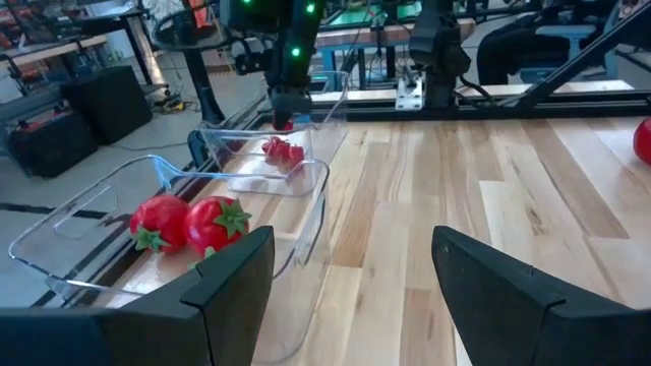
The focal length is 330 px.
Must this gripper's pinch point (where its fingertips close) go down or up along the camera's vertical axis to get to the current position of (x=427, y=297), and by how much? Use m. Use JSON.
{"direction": "down", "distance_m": 0.084}

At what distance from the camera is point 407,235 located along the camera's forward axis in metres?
0.376

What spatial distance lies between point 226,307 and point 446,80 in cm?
60.3

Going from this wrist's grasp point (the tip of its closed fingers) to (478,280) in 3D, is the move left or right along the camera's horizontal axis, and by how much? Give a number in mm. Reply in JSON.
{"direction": "right", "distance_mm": 27}

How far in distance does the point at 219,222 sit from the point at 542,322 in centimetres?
32.1

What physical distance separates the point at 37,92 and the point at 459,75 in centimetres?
384.4

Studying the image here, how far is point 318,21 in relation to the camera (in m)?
0.421

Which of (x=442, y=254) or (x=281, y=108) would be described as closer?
(x=442, y=254)

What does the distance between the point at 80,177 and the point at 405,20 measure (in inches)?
104.73

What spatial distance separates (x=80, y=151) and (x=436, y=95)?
3305mm

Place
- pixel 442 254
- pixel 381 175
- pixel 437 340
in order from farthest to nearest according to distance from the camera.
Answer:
pixel 381 175
pixel 437 340
pixel 442 254

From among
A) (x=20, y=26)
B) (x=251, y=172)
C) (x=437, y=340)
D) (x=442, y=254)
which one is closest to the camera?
(x=442, y=254)

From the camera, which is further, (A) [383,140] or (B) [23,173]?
(B) [23,173]

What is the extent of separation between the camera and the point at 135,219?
1.189 feet

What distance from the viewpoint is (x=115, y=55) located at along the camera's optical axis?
357.6 centimetres

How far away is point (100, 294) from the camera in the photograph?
0.352 meters

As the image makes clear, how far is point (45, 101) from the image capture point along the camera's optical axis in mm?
2971

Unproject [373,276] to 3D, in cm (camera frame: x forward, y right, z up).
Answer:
(33.3, 4.7, -9.1)

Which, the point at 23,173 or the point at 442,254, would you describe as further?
the point at 23,173

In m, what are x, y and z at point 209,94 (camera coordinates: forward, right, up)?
(3.016, -1.090, 0.846)

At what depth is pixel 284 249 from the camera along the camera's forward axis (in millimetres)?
381

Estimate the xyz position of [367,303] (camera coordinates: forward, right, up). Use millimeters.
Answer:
(308, 37, -110)

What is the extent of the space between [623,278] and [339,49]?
1.511m

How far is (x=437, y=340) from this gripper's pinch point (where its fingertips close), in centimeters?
20.9

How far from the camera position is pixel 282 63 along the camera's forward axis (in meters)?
0.436

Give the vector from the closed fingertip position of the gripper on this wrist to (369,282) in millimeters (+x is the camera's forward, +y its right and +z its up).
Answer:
(218, 32, -76)

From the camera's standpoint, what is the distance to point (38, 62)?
326.8 centimetres
